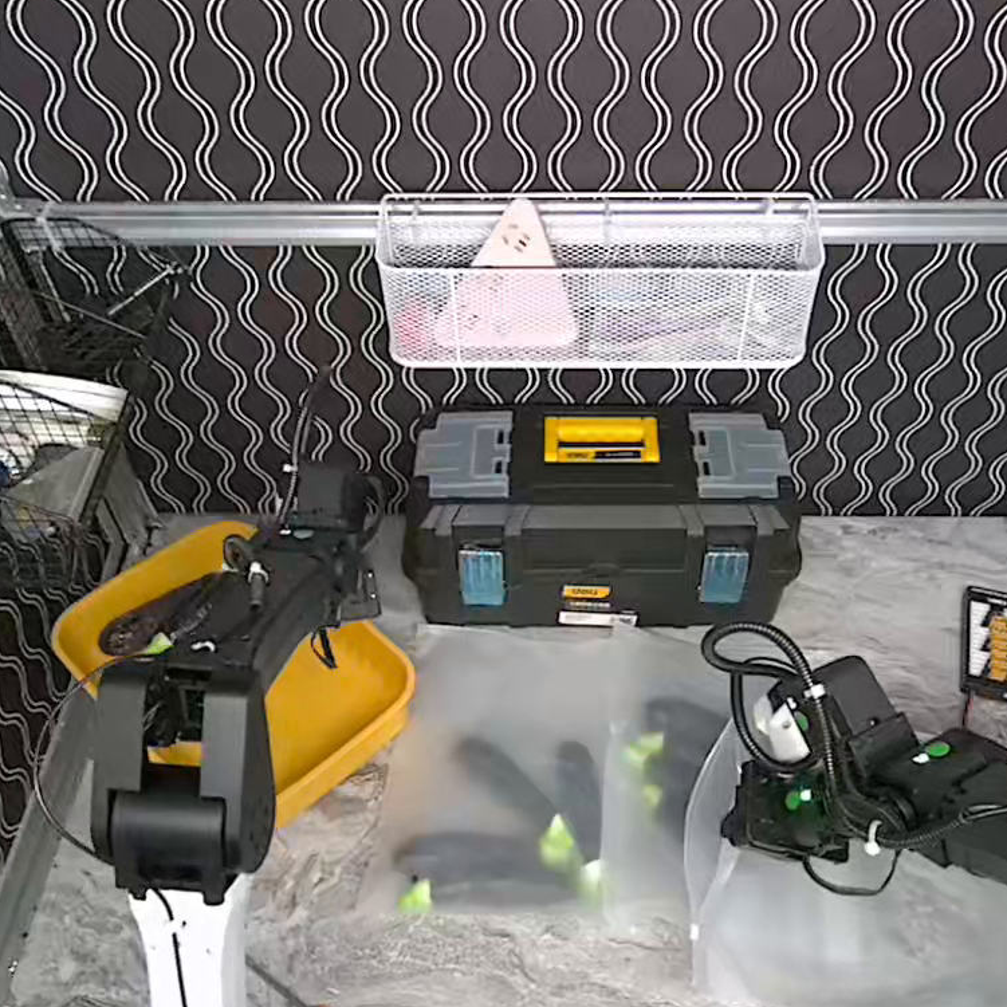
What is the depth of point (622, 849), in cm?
93.7
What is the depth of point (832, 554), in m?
1.204
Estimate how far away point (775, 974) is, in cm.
87.6
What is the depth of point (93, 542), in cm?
121.9
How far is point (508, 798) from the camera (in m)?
0.974
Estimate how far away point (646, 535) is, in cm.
99.4
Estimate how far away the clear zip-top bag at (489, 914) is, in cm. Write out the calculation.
Endpoints: (377, 908), (601, 921)
Real span ≈ 20.3 cm
Span in pixels = √((601 − 377)² + (921 − 908)²) = 224 px
Focal length ≈ 1000 px
Distance from the camera = focal length × real span / span in pixels = 1000 × 20.3 / 224 = 90.6 cm
